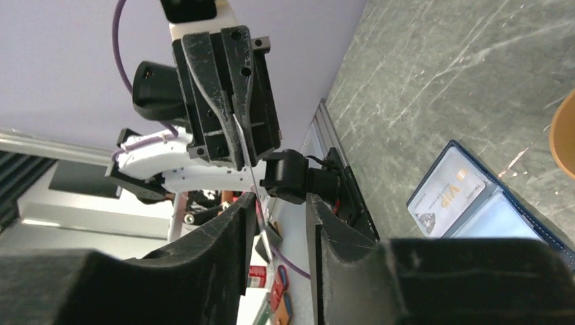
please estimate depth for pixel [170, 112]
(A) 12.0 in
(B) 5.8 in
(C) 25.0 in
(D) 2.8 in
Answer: (A) 12.0 in
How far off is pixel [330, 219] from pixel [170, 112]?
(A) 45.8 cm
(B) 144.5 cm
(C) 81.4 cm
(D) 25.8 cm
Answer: (D) 25.8 cm
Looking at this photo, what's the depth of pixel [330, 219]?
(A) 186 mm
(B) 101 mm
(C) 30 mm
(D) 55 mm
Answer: (B) 101 mm
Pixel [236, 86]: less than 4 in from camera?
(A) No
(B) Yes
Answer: (A) No
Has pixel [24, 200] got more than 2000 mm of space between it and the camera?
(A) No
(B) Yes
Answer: (B) Yes
